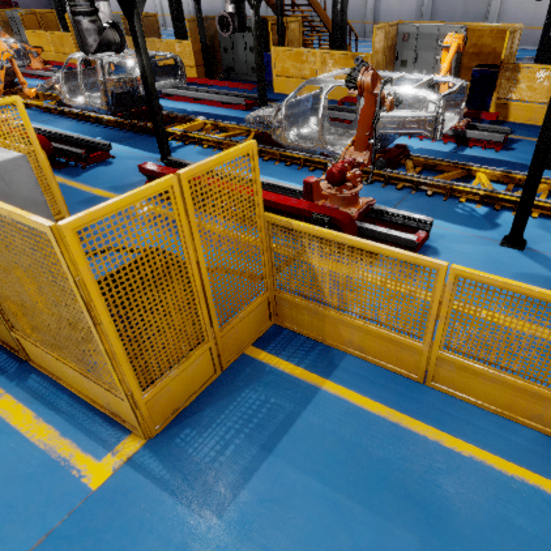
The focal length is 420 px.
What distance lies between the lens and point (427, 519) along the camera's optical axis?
3120 mm

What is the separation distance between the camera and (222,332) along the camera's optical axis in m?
4.46

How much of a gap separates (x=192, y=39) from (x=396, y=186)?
13.4 meters

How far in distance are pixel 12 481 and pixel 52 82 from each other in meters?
13.3

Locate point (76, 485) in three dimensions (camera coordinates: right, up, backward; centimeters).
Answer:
(-170, -183, -372)

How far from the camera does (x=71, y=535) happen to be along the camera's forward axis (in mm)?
3354

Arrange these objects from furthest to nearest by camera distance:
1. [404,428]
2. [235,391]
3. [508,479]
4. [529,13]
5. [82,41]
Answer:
[529,13]
[82,41]
[235,391]
[404,428]
[508,479]

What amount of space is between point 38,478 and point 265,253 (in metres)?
2.97

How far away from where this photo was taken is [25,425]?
4.32m

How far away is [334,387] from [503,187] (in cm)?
638

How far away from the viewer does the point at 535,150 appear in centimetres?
559

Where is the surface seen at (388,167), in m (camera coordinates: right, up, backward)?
(2.44, 2.26, -8.81)

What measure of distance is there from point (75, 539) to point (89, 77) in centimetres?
1451

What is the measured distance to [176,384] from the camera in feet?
13.6

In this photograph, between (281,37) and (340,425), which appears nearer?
(340,425)

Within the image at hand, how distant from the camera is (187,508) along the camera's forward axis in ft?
11.2

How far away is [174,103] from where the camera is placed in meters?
15.6

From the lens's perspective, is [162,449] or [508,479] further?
[162,449]

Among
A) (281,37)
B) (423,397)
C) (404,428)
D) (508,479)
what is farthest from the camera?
(281,37)

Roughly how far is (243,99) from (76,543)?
1316cm

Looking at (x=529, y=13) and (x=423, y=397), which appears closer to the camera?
(x=423, y=397)

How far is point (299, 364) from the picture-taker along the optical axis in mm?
4651

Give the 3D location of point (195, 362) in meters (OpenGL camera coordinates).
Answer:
(-0.78, -0.89, -4.27)
